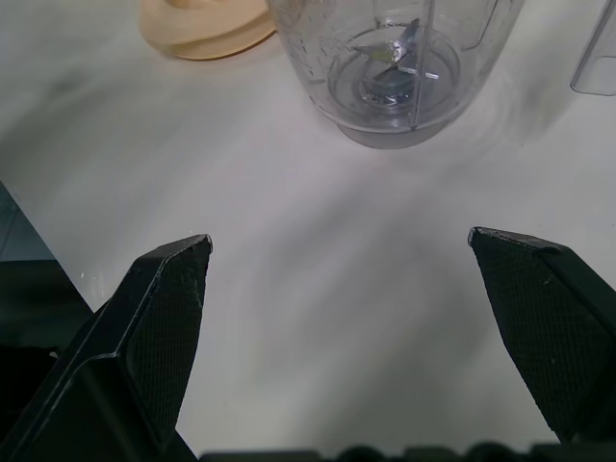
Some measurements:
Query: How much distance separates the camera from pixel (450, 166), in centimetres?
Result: 20.2
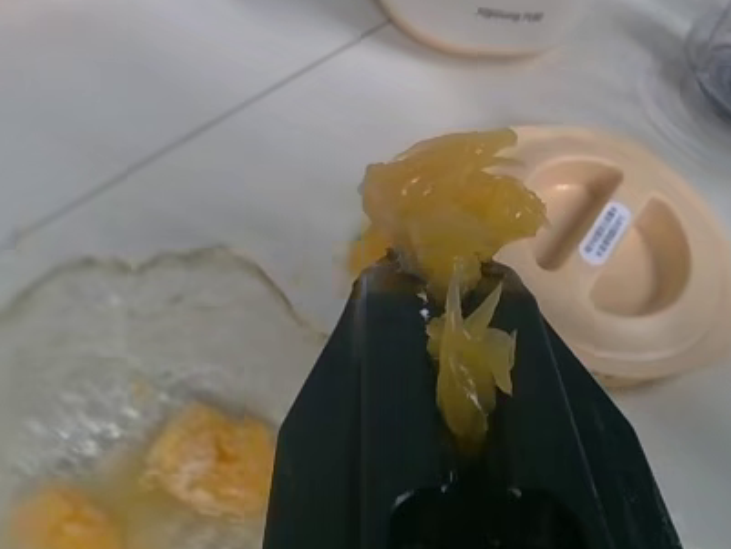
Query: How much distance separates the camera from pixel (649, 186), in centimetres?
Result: 34.1
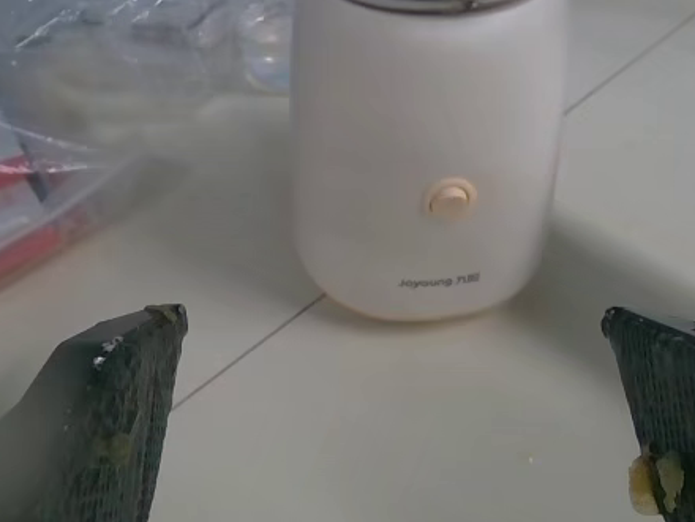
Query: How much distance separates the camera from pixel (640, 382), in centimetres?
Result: 8.9
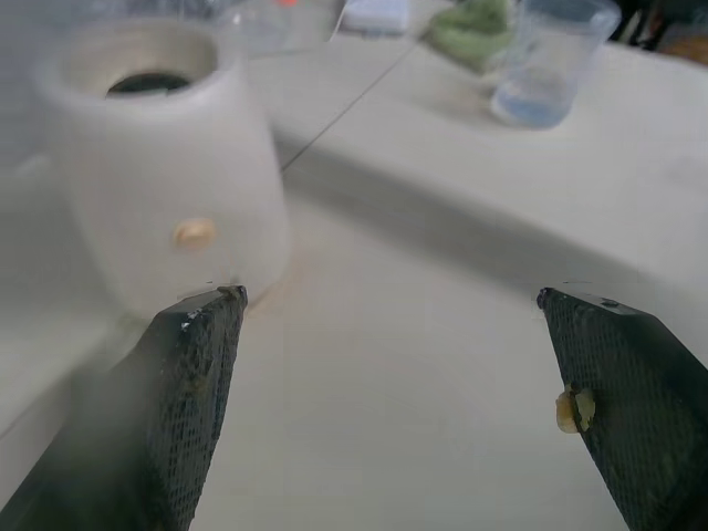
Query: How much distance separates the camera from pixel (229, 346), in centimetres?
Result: 8.8
